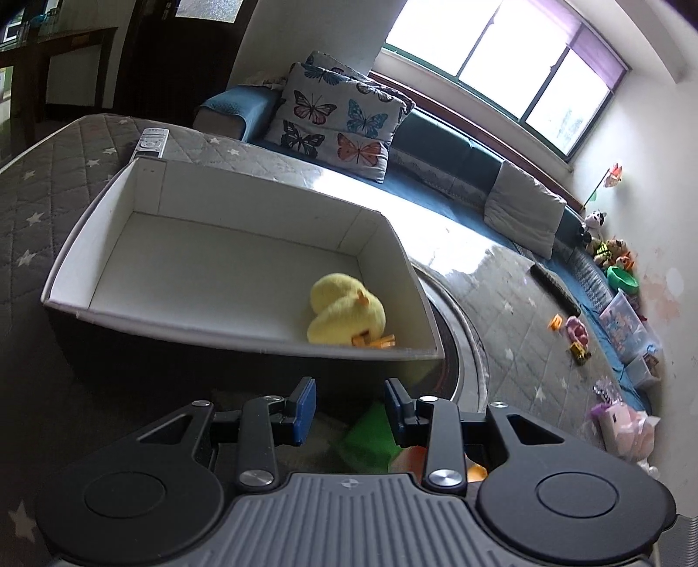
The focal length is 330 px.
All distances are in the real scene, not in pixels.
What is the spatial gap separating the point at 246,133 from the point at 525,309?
1137mm

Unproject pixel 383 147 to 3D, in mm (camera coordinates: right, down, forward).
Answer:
(161, -787, 1469)

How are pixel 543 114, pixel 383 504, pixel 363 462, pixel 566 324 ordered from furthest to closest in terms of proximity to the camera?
1. pixel 543 114
2. pixel 566 324
3. pixel 363 462
4. pixel 383 504

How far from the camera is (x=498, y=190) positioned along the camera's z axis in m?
1.791

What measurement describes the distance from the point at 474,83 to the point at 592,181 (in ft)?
4.301

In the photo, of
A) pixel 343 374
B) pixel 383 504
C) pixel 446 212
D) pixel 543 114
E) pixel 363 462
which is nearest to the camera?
pixel 383 504

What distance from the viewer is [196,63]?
4.741 feet

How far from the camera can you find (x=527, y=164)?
2043 mm

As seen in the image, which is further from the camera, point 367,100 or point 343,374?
point 367,100

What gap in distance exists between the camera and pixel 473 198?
186.2 centimetres

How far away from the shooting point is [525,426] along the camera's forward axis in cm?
7.6

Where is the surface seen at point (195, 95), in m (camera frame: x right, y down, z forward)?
(-1.007, -1.358, 1.585)

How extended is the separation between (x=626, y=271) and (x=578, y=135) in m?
1.488

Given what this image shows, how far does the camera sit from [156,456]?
5.9 cm

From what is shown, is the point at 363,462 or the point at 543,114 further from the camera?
the point at 543,114

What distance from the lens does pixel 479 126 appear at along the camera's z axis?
1.947 m

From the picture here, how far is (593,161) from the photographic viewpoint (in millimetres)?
2060

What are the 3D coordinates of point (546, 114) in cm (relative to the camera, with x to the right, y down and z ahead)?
(174.7, -170.4, 212.7)

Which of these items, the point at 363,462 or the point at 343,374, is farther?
the point at 343,374

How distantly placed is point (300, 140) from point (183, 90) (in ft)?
3.556

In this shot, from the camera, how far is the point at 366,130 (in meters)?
1.407

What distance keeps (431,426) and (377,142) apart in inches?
62.84

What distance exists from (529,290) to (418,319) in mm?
425
